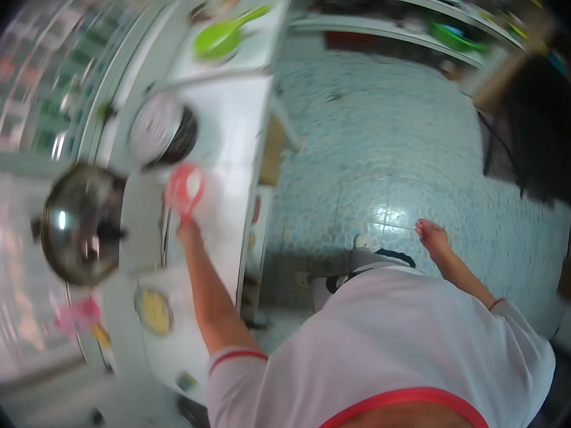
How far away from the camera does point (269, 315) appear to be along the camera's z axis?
4.425 ft

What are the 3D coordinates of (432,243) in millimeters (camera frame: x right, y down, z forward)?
(337, 65, 422)

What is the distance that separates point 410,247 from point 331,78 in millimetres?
1192

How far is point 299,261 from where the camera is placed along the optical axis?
1336mm

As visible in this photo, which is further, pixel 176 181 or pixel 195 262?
pixel 176 181

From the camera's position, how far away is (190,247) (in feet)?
1.570

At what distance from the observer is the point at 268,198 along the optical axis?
3.147 ft

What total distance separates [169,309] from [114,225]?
0.385 metres

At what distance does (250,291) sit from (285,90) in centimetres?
123.3

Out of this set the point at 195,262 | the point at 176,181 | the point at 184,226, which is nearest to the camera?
the point at 195,262

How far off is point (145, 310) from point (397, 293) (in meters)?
0.842

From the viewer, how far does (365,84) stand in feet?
4.003

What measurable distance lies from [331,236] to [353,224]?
150mm

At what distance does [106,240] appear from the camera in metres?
0.473

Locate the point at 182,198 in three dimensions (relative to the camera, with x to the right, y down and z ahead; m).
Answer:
(-0.324, -0.050, 0.641)

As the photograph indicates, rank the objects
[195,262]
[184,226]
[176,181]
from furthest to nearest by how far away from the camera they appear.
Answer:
[176,181] → [184,226] → [195,262]

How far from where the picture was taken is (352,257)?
123.1 centimetres

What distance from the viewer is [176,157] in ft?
1.915

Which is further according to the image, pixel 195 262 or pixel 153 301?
pixel 153 301

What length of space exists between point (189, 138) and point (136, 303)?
65.4 centimetres

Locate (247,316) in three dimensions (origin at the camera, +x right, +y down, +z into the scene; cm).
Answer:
(-17.9, 48.3, 95.1)

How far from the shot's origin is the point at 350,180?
1282 millimetres
